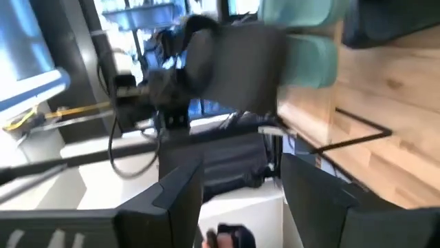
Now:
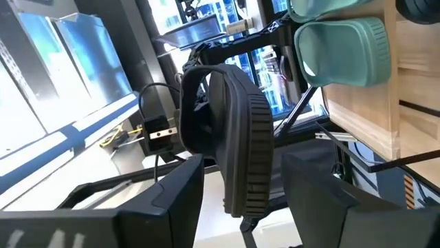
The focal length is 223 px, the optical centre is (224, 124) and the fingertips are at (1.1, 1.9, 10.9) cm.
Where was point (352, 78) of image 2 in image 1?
[309, 79]
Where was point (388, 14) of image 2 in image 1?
[336, 37]
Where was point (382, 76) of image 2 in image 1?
[329, 81]
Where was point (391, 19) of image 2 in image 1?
[338, 41]
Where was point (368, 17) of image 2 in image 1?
[322, 36]
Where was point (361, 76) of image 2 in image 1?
[317, 78]
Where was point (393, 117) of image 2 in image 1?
[331, 113]
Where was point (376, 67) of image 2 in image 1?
[328, 74]
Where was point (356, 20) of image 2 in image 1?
[314, 37]
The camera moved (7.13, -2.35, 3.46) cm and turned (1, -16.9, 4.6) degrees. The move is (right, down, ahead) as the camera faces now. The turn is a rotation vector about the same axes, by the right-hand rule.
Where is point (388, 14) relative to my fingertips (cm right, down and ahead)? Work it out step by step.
Same point in image 1: (336, 37)
Lens distortion: small
Without the rotation = (336, 37) rotated by (-1, 16.9, -4.6) degrees = (425, 9)
Disparity in x = 425 − 388 = 37 px
Pixels from centre = 425 − 224 = 201 px
Depth = (focal length × move right − pixels from centre × move ahead) ÷ disparity = (223 × 7.13 − 201 × 3.46) ÷ 37 = (1589.99 − 695.46) ÷ 37 = 894.53 ÷ 37 = 24.2 cm
Right of the camera ≈ 18.0 cm
Down from the camera ≈ -12.1 cm
Offset = (right, down, depth) − fingertips = (18.0, -12.1, 24.2) − (1.1, 1.9, 10.9) = (16.9, -14.0, 13.3) cm
Between the fingers? no
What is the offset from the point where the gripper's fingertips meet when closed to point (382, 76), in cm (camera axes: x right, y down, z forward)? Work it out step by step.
Same point in image 1: (329, 81)
Lens distortion: small
Without the rotation = (329, 81) rotated by (-1, 16.9, -4.6) degrees = (420, 63)
Disparity in x = 420 − 382 = 38 px
Pixels from centre = 420 − 224 = 196 px
Depth = (focal length × move right − pixels from centre × move ahead) ÷ disparity = (223 × 7.13 − 196 × 3.46) ÷ 38 = (1589.99 − 678.16) ÷ 38 = 911.83 ÷ 38 = 24.0 cm
Right of the camera ≈ 17.2 cm
Down from the camera ≈ -5.3 cm
Offset = (right, down, depth) − fingertips = (17.2, -5.3, 24.0) − (1.1, 1.9, 10.9) = (16.1, -7.2, 13.1) cm
Between the fingers? no
